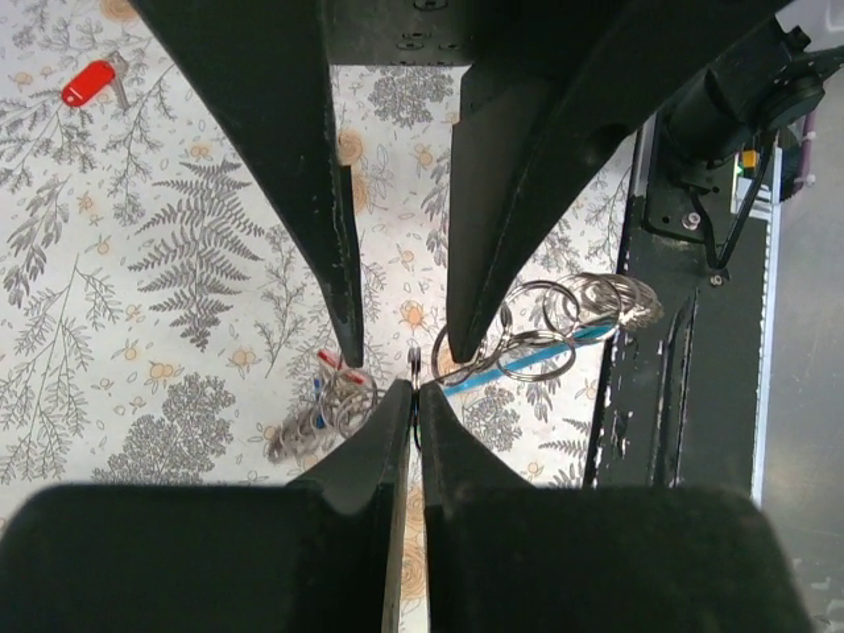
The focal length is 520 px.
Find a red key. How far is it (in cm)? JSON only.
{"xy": [98, 73], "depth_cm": 42.6}
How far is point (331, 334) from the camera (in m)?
0.39
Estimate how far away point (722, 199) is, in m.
0.43
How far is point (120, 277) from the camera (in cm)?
39.0
